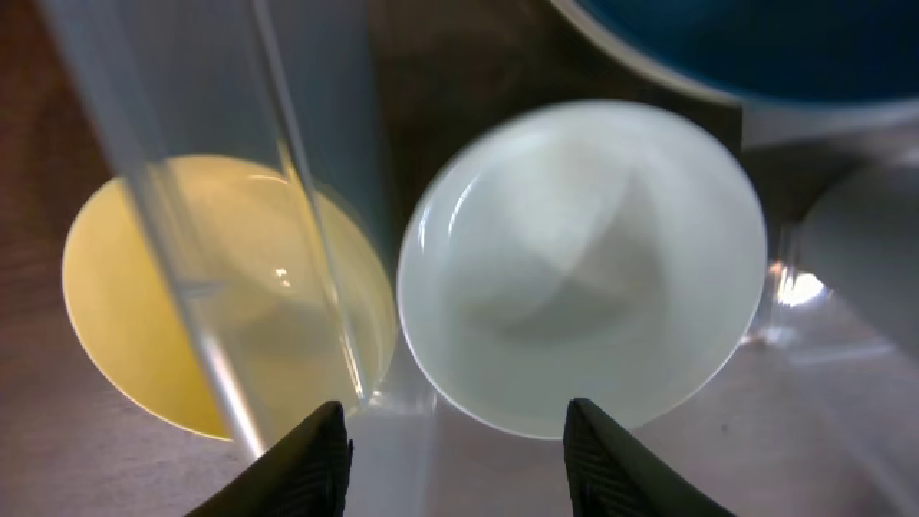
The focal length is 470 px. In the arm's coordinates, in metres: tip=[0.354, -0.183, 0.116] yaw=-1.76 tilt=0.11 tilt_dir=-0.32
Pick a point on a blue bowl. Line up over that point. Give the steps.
Blue bowl: pixel (799, 50)
Spot straight below the gripper: (456, 256)
Error right in the image: about 0.101 m
Error up in the image: about 0.076 m
Image right, in the arm's axes = (cos(yaw), sin(yaw)) = (cos(-1.76), sin(-1.76)) = (-0.188, -0.982)
Image up, in the arm's axes = (-sin(yaw), cos(yaw)) = (0.982, -0.188)
Move = error right * image right + error up * image up = 0.101 * (-0.188, -0.982) + 0.076 * (0.982, -0.188) = (0.056, -0.113) m
Goal = tip + move = (0.354, -0.183) + (0.056, -0.113) = (0.410, -0.296) m
Length of the move = sqrt(0.056^2 + (-0.113)^2) = 0.126 m
Lined up to begin with (within 0.02 m)? 0.126 >= 0.02, so no
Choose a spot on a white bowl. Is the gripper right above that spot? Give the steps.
White bowl: pixel (582, 260)
Spot straight below the gripper: (456, 256)
Error right in the image: about 0.055 m
Error up in the image: about -0.006 m
Image right, in the arm's axes = (cos(yaw), sin(yaw)) = (cos(-1.76), sin(-1.76)) = (-0.188, -0.982)
Image up, in the arm's axes = (-sin(yaw), cos(yaw)) = (0.982, -0.188)
Move = error right * image right + error up * image up = 0.055 * (-0.188, -0.982) + (-0.006) * (0.982, -0.188) = (-0.016, -0.053) m
Goal = tip + move = (0.354, -0.183) + (-0.016, -0.053) = (0.338, -0.236) m
Length of the move = sqrt((-0.016)^2 + (-0.053)^2) = 0.055 m
Lined up (within 0.02 m)? 0.055 >= 0.02, so no
